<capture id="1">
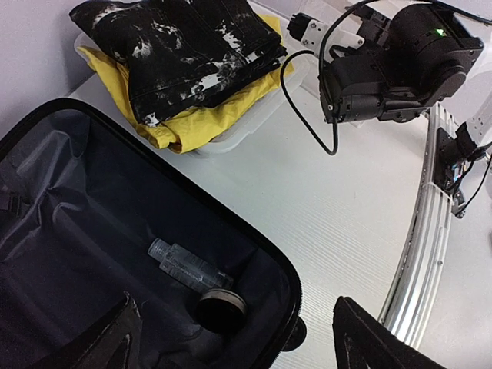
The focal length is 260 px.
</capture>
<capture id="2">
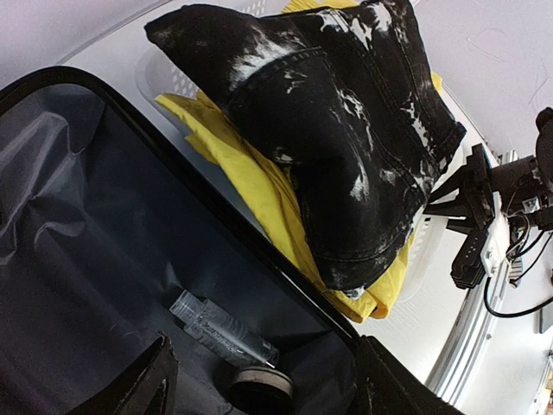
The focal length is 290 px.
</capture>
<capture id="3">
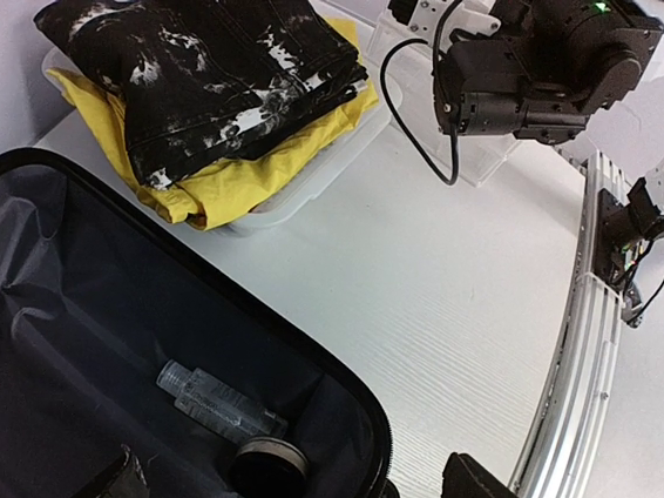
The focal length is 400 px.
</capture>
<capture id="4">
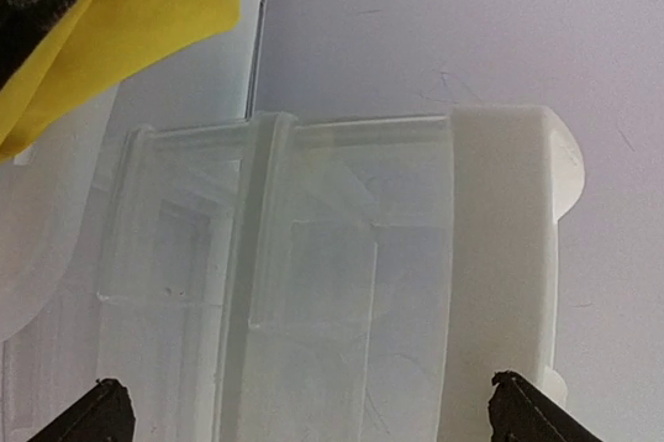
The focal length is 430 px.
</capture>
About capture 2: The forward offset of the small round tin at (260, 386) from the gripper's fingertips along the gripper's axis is 7.7 centimeters.
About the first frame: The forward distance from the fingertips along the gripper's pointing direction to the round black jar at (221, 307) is 12.9 centimeters.
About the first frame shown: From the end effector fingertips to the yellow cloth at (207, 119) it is 25.7 centimeters.
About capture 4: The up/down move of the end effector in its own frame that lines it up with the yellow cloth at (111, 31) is 8.3 centimeters up.
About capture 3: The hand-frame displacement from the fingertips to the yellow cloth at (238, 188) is 4.4 centimeters left, 2.0 centimeters up and 23.6 centimeters forward.
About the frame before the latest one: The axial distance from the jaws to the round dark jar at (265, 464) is 13.3 centimeters.
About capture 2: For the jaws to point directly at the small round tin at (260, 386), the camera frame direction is down.
